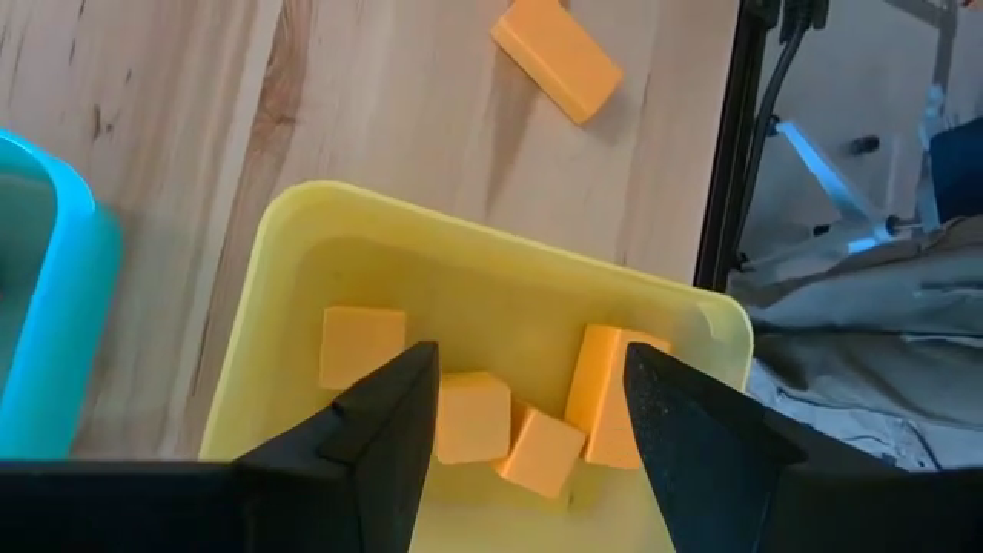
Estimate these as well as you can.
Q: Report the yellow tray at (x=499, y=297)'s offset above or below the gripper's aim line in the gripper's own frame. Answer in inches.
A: Down by 1.3 inches
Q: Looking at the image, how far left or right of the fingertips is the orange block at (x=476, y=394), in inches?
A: Left by 0.7 inches
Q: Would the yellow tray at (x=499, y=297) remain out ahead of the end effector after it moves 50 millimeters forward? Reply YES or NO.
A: YES
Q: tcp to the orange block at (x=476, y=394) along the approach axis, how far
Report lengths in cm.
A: 7.9 centimeters
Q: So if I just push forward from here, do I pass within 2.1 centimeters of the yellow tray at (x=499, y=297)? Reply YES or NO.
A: NO
